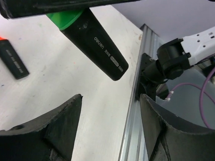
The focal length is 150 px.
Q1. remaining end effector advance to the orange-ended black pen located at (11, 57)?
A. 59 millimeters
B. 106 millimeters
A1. B

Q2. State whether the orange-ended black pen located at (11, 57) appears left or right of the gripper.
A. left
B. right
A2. A

